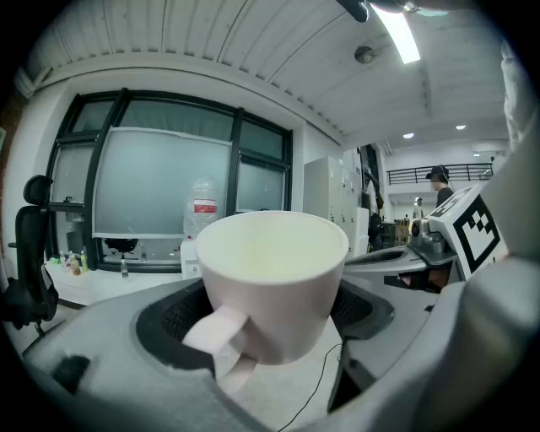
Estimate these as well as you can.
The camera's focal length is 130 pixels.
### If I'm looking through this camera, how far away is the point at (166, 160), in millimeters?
1123 millimeters

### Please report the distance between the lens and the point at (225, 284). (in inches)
2.9 inches

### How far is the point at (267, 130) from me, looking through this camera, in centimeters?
188.6 centimeters

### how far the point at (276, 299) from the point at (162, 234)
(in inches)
63.1 inches

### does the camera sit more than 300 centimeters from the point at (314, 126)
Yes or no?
no

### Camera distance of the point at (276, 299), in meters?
0.069 meters

